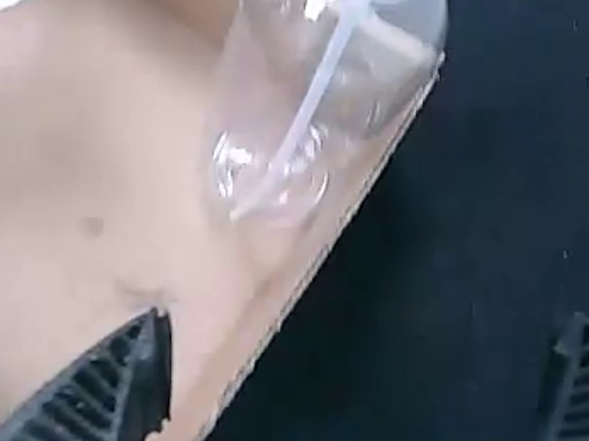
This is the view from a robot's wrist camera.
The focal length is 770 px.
the spot at pixel [464, 423] camera distance (centimeters): 21.5
which nearer the spot at pixel [340, 92] or the spot at pixel [326, 397]: spot at pixel [340, 92]
direct distance the spot at pixel [464, 423]–the spot at pixel [326, 397] (centimeters): 3.9
the spot at pixel [426, 194] distance to camera (centimeters): 23.4
the spot at pixel [116, 109] camera range (centimeters): 22.3
the spot at pixel [342, 343] depth (centimeters): 21.4
